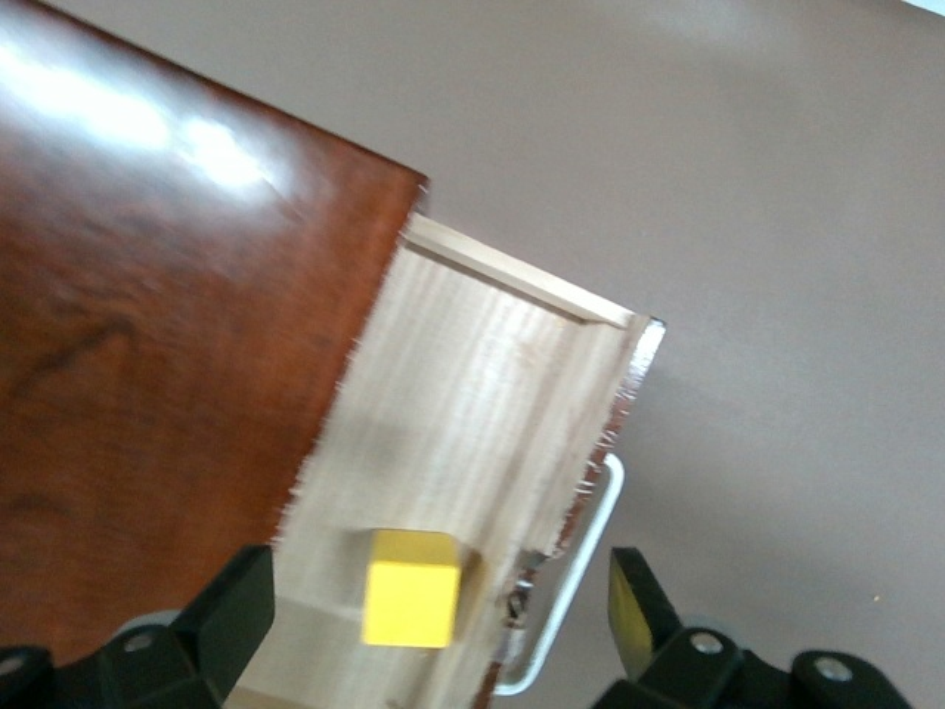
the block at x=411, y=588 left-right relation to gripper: Left.
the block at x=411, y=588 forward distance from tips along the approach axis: 14.6 centimeters.
